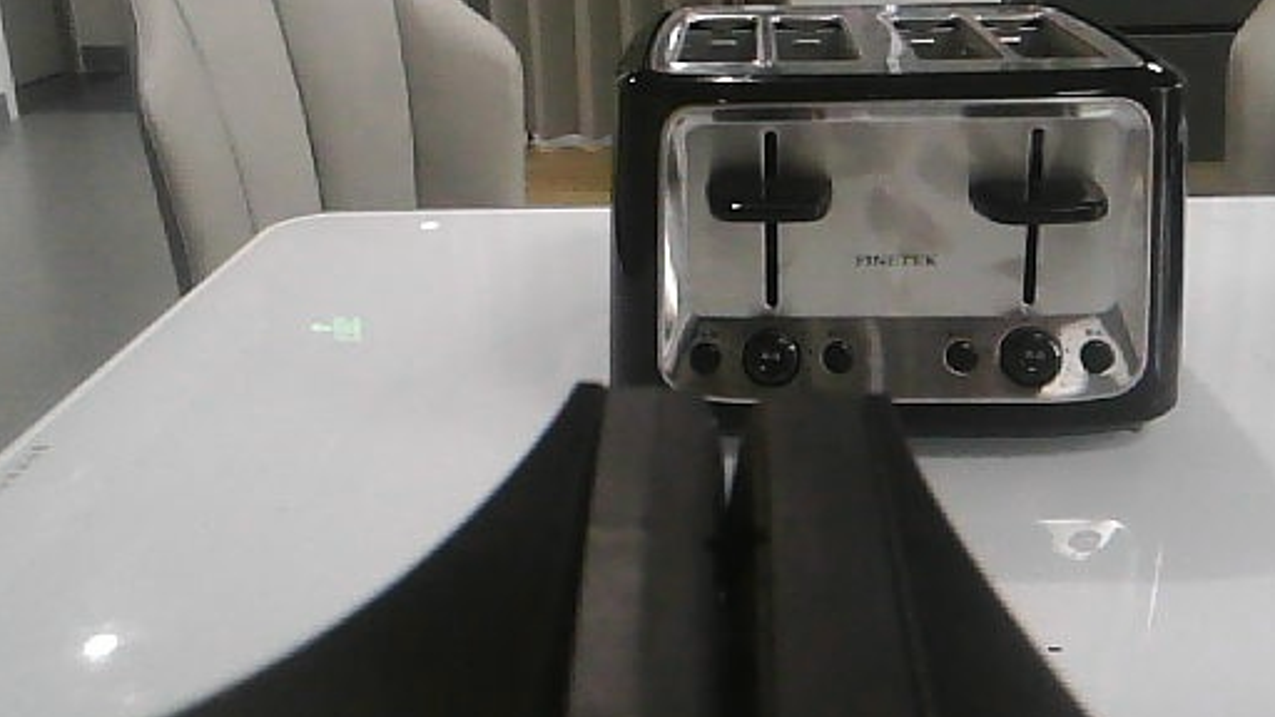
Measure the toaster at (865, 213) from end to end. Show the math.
True size ≈ 24.9 cm
Opposite edges: (613, 207), (1181, 222)
Apparent size = √((1181 − 613)² + (222 − 207)²) = 568 px
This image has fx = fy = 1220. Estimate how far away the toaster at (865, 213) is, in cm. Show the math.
Depth = focal length × true size / apparent size = 1220 × 24.9 / 568 = 53.5 cm
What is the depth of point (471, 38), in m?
1.621
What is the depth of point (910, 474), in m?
0.101
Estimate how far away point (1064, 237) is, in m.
0.537
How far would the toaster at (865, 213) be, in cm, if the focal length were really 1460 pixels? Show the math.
Depth = focal length × true size / apparent size = 1460 × 24.9 / 568 = 64.0 cm
